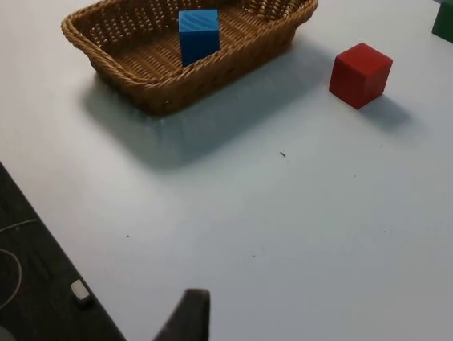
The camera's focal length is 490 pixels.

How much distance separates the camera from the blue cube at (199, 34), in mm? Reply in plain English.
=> Maybe 612 mm.
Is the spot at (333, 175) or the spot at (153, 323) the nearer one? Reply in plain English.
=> The spot at (153, 323), I think.
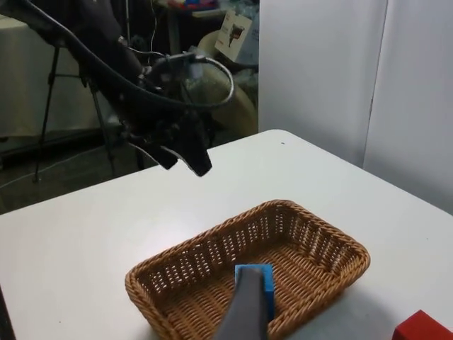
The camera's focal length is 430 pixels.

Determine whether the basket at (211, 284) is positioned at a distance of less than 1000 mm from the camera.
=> yes
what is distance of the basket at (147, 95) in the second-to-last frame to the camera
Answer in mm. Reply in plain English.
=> Looks like 543 mm.
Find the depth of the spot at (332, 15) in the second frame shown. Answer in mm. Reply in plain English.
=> Roughly 950 mm from the viewpoint.
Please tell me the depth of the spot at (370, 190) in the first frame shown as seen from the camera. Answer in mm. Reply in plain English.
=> 514 mm from the camera.
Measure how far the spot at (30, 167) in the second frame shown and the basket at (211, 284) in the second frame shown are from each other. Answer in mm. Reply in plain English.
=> roughly 2232 mm
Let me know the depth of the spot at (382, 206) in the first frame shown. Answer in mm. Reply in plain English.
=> That's 498 mm.
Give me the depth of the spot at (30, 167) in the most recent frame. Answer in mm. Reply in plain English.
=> It's roughly 2548 mm from the lens.
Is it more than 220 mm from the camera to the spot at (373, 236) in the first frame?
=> yes
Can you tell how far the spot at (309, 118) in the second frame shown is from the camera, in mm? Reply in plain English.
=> About 1126 mm from the camera.
